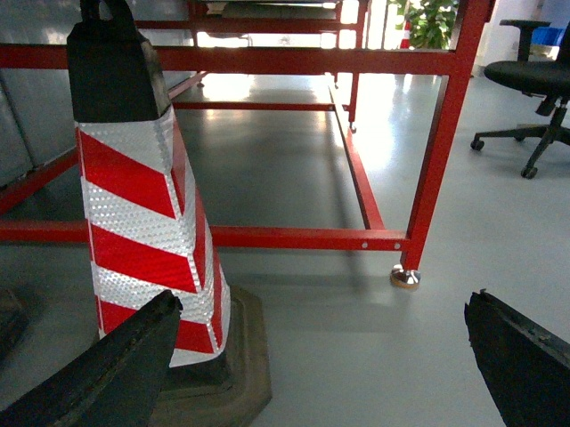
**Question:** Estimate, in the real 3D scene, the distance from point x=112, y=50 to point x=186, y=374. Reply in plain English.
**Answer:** distance from point x=112, y=50 to point x=186, y=374 is roughly 526 millimeters

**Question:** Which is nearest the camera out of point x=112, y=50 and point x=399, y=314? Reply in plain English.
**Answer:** The nearer to the camera, of point x=112, y=50 and point x=399, y=314, is point x=112, y=50.

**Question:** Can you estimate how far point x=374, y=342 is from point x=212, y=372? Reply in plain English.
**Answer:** As the crow flies, point x=212, y=372 to point x=374, y=342 is 355 millimeters.

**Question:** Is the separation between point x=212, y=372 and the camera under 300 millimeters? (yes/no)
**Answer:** No.

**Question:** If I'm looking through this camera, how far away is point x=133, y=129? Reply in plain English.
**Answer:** Along the camera's viewing axis, point x=133, y=129 is 453 millimeters out.

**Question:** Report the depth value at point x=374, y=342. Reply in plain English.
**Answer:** Point x=374, y=342 appears at a camera distance of 782 millimeters.

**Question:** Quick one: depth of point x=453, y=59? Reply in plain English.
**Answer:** The photo places point x=453, y=59 at a depth of 630 millimeters.

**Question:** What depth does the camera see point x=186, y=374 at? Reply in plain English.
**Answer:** Relative to the camera, point x=186, y=374 sits at a depth of 634 millimeters.

